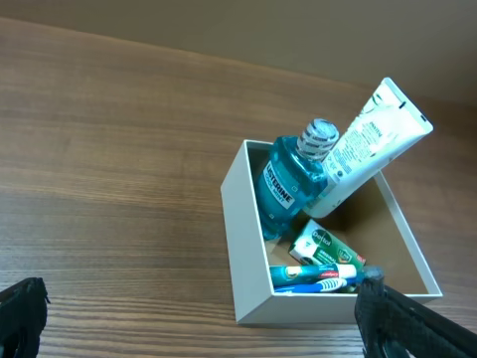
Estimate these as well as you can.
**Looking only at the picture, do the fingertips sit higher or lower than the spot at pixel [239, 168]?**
lower

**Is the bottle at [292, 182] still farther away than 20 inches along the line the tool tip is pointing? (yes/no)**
no

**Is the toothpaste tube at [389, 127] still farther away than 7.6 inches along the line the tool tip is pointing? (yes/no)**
yes

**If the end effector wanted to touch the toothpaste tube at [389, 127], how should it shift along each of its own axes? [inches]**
7.5 inches to the right / 0.9 inches down / 9.7 inches forward

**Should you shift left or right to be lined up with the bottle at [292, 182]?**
right

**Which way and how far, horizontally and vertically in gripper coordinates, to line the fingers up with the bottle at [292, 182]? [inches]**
3.8 inches to the right / 3.3 inches down

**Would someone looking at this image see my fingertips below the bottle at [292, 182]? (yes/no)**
yes

